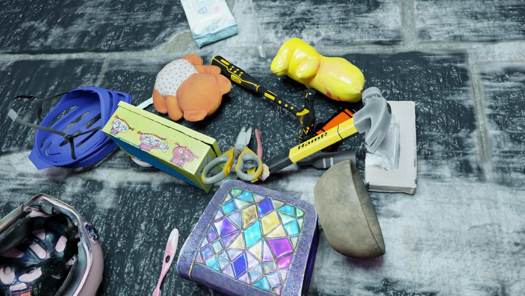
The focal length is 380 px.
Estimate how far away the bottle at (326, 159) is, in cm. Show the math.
Edge pixels: (296, 162), (356, 159)
True size across the line of sight ≈ 11.6 cm
Size in the image = √((356 − 296)² + (162 − 159)²) = 60 px
Distance from the camera = focal length × true size ÷ size in the image = 380 × 11.6 ÷ 60 = 73.5 cm
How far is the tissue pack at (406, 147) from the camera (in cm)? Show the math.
Edge pixels: (392, 100), (391, 192)
True size across the line of sight ≈ 17.3 cm
Size in the image = √((392 − 391)² + (192 − 100)²) = 92 px
Distance from the camera = focal length × true size ÷ size in the image = 380 × 17.3 ÷ 92 = 71.5 cm
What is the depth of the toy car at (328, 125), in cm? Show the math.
Edge pixels: (354, 111), (325, 149)
True size across the line of sight ≈ 9.6 cm
Size in the image = √((354 − 325)² + (149 − 111)²) = 48 px
Distance from the camera = focal length × true size ÷ size in the image = 380 × 9.6 ÷ 48 = 76.0 cm
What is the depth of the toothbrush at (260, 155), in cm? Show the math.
Edge pixels: (258, 129), (263, 181)
True size across the line of sight ≈ 10.1 cm
Size in the image = √((263 − 258)² + (181 − 129)²) = 52 px
Distance from the camera = focal length × true size ÷ size in the image = 380 × 10.1 ÷ 52 = 73.8 cm
